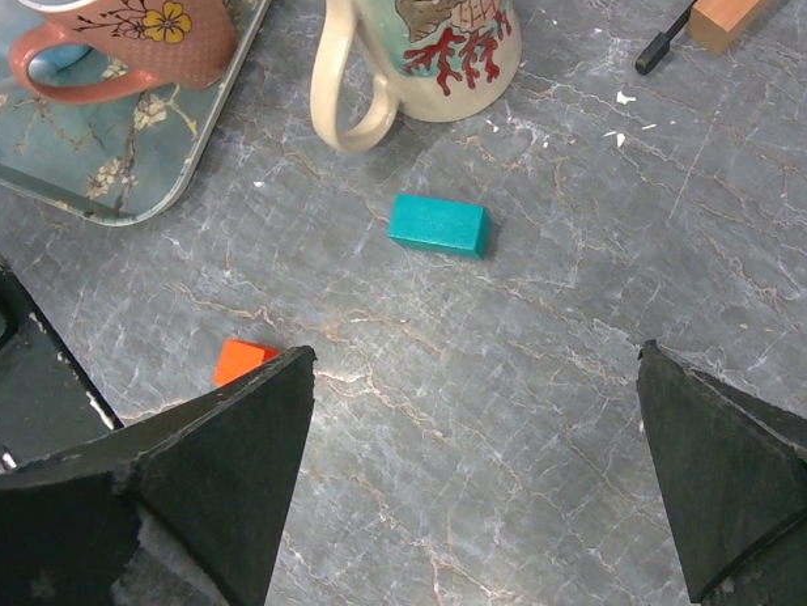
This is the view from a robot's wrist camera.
Prompt: Fingers closer to the tray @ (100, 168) or the teal block?
Response: The teal block.

